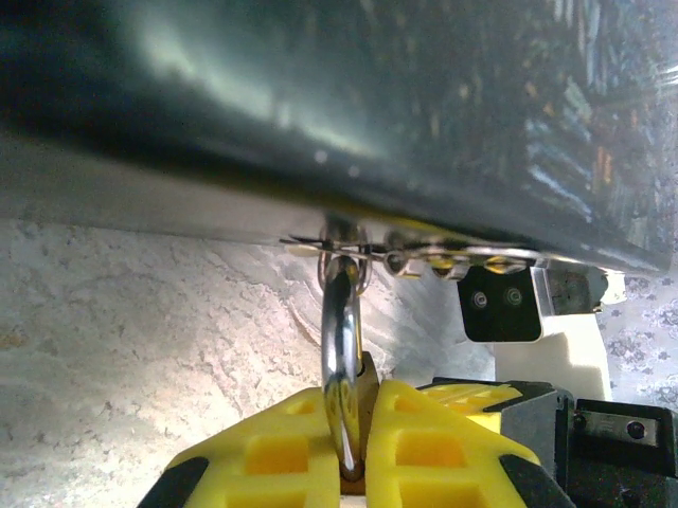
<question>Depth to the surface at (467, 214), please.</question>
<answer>Roughly 5.3cm from the viewpoint.</answer>
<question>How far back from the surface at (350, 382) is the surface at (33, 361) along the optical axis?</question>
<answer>By about 2.1cm.</answer>
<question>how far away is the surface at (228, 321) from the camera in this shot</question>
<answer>Looks like 12.3cm.</answer>
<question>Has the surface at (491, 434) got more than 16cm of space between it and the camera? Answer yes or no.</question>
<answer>No.</answer>
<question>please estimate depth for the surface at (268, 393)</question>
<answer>Its depth is about 13.6cm.</answer>
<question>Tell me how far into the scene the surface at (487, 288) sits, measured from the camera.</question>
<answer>It's roughly 19.7cm from the lens.</answer>
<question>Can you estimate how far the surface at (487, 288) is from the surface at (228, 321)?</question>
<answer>12.7cm or so.</answer>
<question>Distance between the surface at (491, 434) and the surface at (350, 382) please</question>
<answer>I get 2.5cm.</answer>
